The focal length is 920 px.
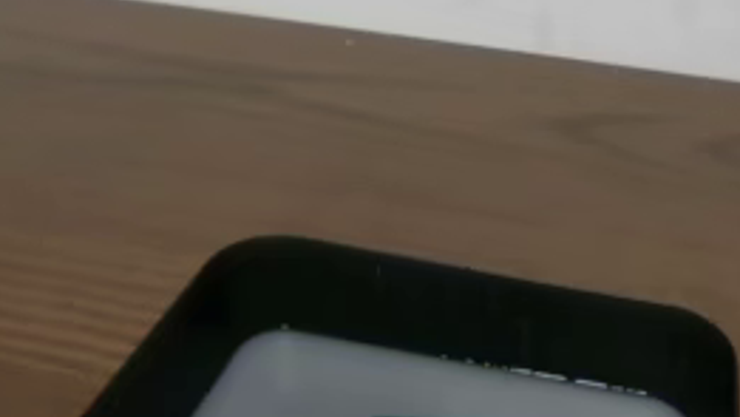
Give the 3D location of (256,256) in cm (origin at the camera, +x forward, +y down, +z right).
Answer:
(34.5, 1.7, -3.9)

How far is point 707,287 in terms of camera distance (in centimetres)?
39.4

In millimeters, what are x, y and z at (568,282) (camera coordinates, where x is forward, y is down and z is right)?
(399, 33, 88)

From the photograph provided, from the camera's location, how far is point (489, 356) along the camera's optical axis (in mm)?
345

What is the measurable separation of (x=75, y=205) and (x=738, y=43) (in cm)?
39.8

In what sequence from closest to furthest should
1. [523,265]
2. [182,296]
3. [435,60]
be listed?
[182,296] → [523,265] → [435,60]

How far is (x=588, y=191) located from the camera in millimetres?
461

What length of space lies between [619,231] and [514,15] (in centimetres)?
21.4

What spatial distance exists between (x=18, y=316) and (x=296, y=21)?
0.319 meters

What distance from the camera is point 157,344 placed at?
12.15 inches

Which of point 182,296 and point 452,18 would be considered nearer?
point 182,296

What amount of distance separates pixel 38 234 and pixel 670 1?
38.2 cm

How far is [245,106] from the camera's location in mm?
538

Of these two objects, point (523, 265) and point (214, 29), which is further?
point (214, 29)

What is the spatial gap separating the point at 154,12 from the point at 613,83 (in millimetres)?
313

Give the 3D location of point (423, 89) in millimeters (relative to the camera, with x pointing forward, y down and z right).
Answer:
(559, -72, 34)

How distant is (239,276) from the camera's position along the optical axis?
13.59 inches

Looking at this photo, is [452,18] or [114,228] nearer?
[114,228]

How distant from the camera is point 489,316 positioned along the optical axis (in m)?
0.337

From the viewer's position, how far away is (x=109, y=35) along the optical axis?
620 millimetres

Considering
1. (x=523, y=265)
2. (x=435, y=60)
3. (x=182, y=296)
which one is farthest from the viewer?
(x=435, y=60)

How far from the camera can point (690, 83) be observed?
572mm

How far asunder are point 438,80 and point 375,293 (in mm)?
253
